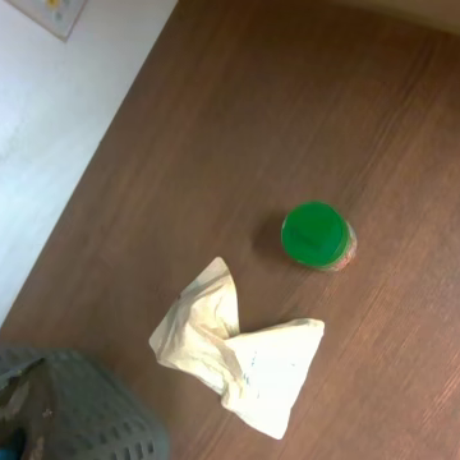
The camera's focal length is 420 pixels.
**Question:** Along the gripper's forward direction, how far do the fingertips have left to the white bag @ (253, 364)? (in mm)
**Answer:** Approximately 280 millimeters.

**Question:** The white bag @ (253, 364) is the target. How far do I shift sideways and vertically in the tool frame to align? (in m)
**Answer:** Move 0.024 meters left and 0.253 meters down.

